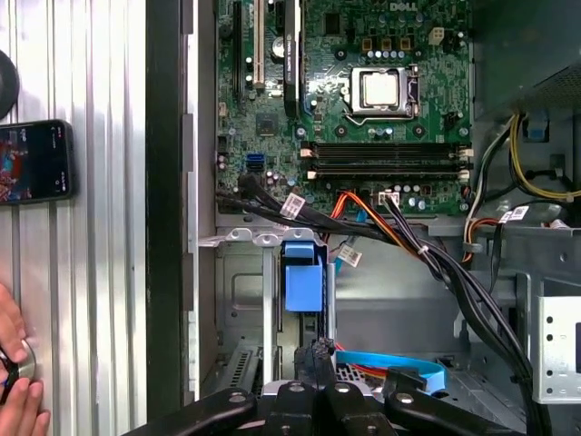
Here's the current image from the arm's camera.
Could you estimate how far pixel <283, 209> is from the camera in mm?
279

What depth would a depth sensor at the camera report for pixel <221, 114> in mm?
340

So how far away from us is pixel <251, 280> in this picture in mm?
360

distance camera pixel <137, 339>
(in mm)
363

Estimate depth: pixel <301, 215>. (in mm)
278

